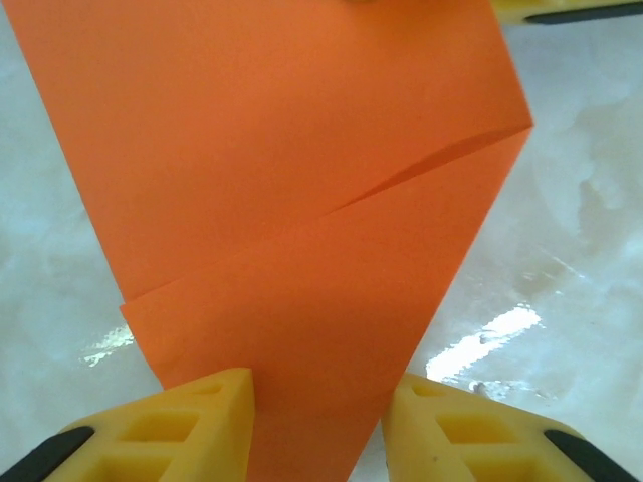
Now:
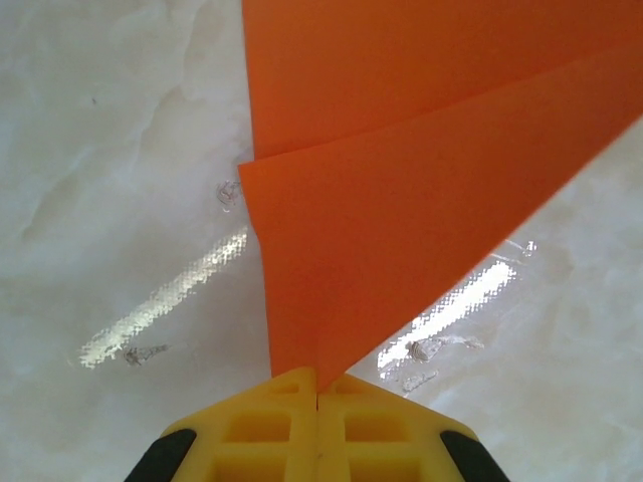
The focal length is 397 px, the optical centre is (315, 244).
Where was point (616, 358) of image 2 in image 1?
out of view
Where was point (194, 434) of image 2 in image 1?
on the gripper
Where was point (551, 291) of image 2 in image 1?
[636, 347]
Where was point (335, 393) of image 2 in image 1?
on the gripper
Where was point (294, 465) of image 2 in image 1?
on the gripper
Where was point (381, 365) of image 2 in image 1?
hidden
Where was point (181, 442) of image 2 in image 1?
on the gripper
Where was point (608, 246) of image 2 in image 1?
out of view
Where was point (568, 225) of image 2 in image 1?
out of view
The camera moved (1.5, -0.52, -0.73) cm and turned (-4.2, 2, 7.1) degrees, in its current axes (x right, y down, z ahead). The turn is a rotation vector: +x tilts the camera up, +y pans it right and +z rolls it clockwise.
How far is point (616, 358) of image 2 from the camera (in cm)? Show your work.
Same point in image 1: out of view, so can't triangulate
Depth ≈ 12.2 cm
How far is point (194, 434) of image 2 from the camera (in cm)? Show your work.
Same point in image 1: it moves with the camera, so can't triangulate
Depth ≈ 6.2 cm
